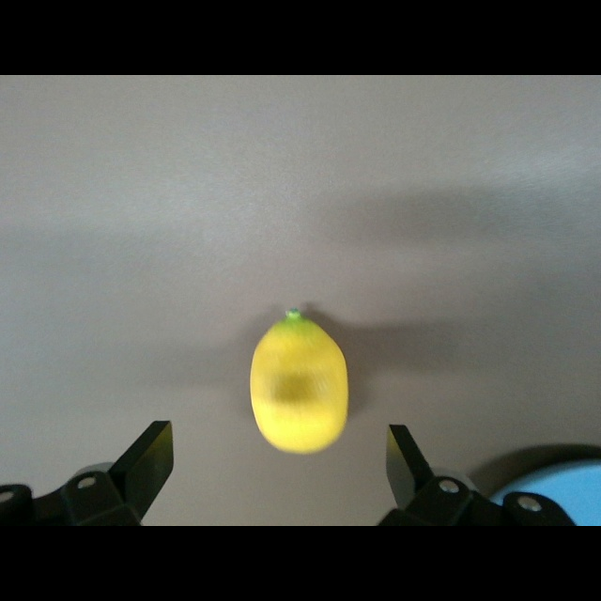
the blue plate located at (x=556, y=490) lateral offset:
19 centimeters to the right
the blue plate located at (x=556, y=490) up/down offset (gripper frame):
8 centimeters down
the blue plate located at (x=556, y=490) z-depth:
25 centimeters
